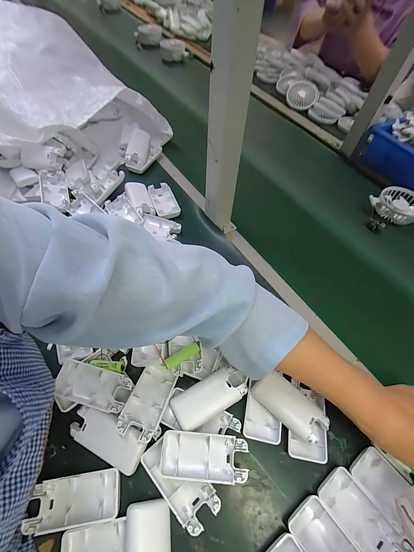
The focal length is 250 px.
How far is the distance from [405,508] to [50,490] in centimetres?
37.2

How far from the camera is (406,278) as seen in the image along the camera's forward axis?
46.8cm

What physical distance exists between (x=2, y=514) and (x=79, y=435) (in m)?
0.096

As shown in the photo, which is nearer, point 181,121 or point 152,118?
point 152,118

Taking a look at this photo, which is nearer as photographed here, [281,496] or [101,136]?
[281,496]

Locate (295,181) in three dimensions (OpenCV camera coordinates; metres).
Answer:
(0.262, -0.268, 0.778)

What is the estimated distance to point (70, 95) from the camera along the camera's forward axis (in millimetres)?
563

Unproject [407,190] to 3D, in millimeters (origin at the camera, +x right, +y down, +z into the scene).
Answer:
(427, -175, 557)

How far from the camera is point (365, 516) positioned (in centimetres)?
24.8

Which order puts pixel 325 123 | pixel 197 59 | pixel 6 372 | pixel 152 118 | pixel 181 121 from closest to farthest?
pixel 6 372 < pixel 152 118 < pixel 325 123 < pixel 181 121 < pixel 197 59

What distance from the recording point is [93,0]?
1.203m

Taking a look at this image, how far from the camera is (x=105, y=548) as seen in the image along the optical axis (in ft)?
0.758

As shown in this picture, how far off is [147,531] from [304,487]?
17.6cm

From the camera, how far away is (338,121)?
30.53 inches

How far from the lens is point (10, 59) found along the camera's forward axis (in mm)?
596

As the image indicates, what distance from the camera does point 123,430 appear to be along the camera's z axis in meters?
0.258

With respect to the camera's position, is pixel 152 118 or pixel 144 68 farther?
pixel 144 68

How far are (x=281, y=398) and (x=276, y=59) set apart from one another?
109.5cm

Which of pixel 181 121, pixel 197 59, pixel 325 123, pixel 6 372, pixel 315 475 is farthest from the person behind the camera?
pixel 197 59

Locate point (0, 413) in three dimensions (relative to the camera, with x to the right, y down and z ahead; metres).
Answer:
(-0.165, 0.112, 0.190)

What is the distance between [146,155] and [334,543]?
29.21 inches

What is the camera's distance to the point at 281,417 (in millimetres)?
293

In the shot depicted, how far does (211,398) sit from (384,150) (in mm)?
664
